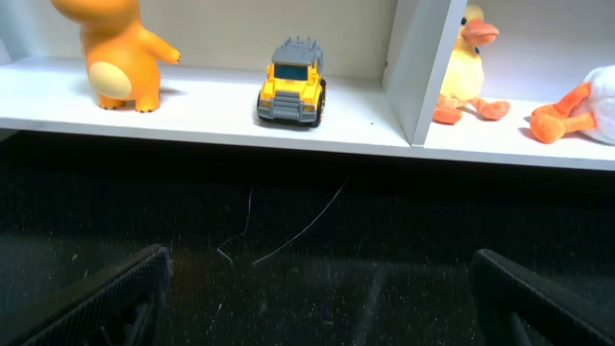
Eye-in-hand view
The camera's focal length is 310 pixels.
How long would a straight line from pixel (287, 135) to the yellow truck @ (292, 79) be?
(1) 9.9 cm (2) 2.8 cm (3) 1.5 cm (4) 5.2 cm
4
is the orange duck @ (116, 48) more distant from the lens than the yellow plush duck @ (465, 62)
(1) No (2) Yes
1
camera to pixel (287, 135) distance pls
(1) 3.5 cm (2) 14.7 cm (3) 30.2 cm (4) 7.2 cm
3
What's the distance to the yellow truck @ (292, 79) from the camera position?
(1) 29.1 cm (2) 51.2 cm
1
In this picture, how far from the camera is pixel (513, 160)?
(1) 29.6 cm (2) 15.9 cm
1
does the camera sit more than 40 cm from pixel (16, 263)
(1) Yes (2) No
2
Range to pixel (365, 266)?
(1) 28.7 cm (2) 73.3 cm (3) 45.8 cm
1
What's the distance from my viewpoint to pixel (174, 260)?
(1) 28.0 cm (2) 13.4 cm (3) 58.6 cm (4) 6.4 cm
1
